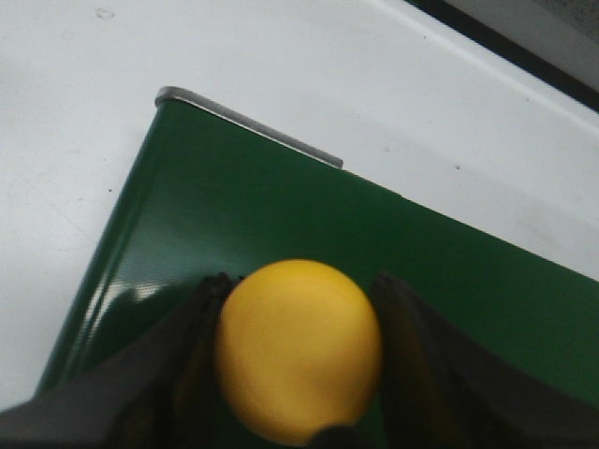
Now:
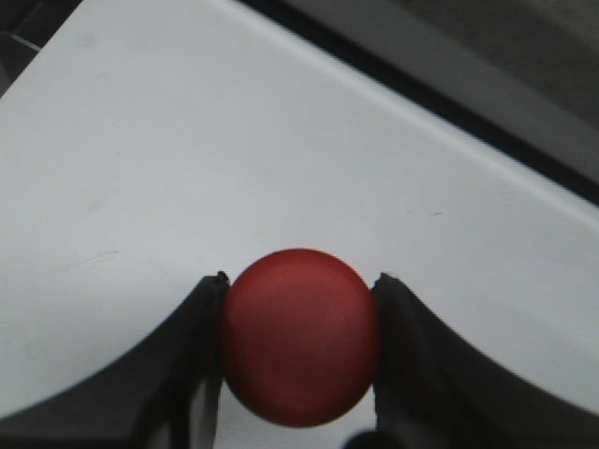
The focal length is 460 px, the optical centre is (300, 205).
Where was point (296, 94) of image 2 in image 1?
out of view
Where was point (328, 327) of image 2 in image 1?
moved
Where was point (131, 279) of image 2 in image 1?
out of view
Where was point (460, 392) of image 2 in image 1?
on the gripper
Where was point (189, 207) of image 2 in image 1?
out of view
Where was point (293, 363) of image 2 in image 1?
moved
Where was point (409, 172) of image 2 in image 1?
out of view
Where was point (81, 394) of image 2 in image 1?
on the gripper
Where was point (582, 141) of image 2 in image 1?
out of view
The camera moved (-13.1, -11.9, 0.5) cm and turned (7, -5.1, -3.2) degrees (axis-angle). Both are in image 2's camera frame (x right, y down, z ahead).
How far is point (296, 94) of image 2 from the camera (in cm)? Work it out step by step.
In image 1: out of view, so can't triangulate
Estimated depth: about 28.5 cm
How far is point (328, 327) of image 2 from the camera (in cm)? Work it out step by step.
In image 1: it moved, so can't triangulate
Estimated depth: about 10.4 cm
